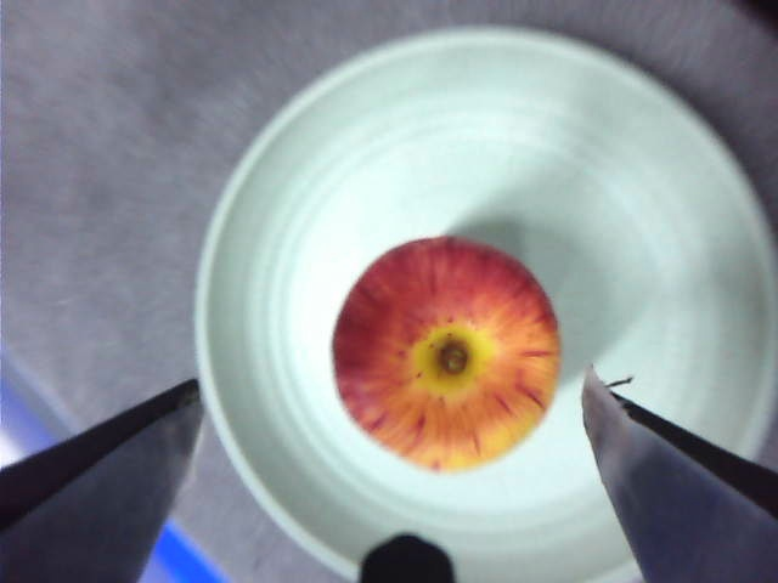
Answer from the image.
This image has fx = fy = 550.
Q: Which side would I find the green plate at pixel (305, 182) on relative to my fingers, left or right? Tell me briefly.
A: Left, I think.
Q: How far ahead of your fingertips is the apple at pixel (446, 352), counting only the way the gripper faces? Tell me briefly.
A: Close to 20 millimetres.
Q: Which horizontal and vertical shift centers the end effector on the apple at pixel (446, 352)? Tell me briefly.
A: About 14 millimetres right and 1 millimetre up.
Q: The green plate at pixel (305, 182): still ahead of the fingertips after they advance 42 millimetres in the direction they face?
A: Yes.
Q: Based on the wrist camera image, which vertical direction must the end effector shift to point directly at the green plate at pixel (305, 182)? Answer in a sentence.
A: Move up in the image.
